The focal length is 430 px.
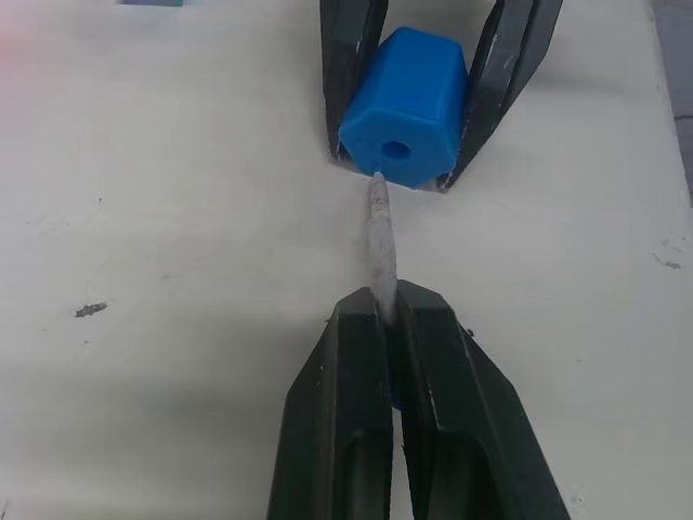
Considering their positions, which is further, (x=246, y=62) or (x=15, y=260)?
(x=246, y=62)

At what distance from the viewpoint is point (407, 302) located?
8.1cm

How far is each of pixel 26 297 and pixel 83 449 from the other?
42 millimetres

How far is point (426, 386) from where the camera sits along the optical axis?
63 millimetres

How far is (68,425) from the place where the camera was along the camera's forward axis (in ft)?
0.316

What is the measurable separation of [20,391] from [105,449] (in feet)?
0.084

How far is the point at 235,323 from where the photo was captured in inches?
4.18

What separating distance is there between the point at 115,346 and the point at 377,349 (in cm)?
7.1

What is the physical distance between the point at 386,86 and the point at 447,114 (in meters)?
0.017

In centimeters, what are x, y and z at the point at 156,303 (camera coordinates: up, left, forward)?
(-1.1, 4.8, 10.8)

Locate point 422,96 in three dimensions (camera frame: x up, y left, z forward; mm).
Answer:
(39, -18, 103)

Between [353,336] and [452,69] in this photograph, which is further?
[452,69]

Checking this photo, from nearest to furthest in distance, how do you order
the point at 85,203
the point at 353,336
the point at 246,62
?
the point at 353,336 < the point at 85,203 < the point at 246,62

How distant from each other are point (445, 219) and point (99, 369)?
0.097 metres

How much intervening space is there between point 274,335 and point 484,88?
0.266 feet

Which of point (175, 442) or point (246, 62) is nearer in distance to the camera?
point (175, 442)

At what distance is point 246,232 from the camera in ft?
0.380

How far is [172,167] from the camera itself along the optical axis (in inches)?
4.84

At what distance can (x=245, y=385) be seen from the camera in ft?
0.330

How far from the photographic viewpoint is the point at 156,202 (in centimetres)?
11.8

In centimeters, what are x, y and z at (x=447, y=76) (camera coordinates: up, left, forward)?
(4.5, -2.5, 10.5)

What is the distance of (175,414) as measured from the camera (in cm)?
9.8

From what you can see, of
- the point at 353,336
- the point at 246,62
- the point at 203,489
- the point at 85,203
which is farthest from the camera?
the point at 246,62
